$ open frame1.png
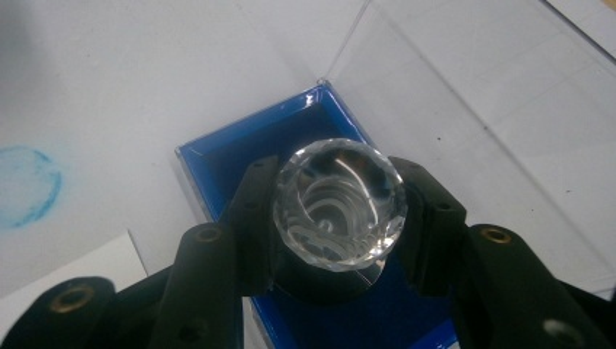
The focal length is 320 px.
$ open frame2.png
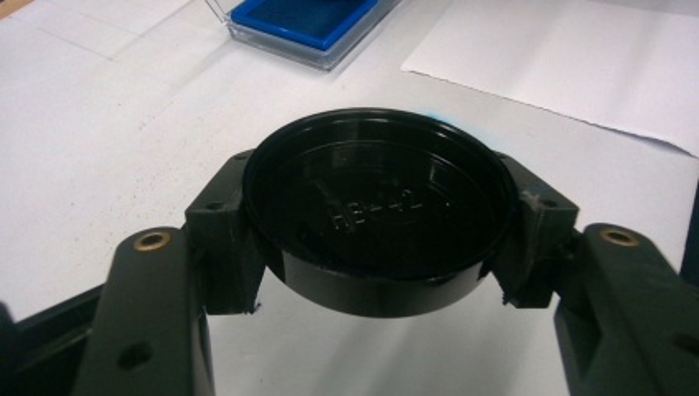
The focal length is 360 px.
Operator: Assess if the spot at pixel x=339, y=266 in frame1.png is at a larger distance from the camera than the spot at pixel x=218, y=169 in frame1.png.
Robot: No
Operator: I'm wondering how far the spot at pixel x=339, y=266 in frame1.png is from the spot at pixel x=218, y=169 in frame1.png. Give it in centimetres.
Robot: About 9.0 cm apart.
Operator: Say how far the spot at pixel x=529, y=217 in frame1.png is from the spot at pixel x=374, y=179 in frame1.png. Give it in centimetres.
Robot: Approximately 12.6 cm.
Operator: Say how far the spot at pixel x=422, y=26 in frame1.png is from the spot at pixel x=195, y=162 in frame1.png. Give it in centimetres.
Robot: approx 17.3 cm
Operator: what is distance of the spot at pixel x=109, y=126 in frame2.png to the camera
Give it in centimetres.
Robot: Looks like 21.6 cm.
